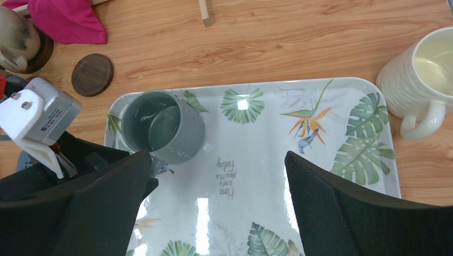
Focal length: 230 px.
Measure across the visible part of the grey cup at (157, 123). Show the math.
Real span ~ 12.2 cm
Opposite edges: (124, 111), (203, 141)
Apparent span = sqrt((203 - 124)**2 + (141 - 111)**2) = 85 px
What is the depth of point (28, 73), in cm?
48.2
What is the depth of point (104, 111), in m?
0.431
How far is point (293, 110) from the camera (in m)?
0.359
